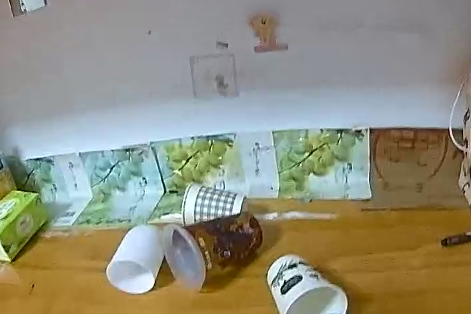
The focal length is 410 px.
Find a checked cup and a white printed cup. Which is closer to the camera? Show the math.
Checked cup: pixel (211, 202), depth ≈ 58.2 cm
White printed cup: pixel (304, 297), depth ≈ 39.4 cm
Comparison: 39.4 < 58.2
Answer: white printed cup
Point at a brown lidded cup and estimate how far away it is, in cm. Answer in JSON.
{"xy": [216, 249], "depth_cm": 49.0}
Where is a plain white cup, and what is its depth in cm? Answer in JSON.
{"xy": [134, 259], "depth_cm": 49.9}
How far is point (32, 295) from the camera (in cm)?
53.9
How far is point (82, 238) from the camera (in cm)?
64.8
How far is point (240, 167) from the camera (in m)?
0.689
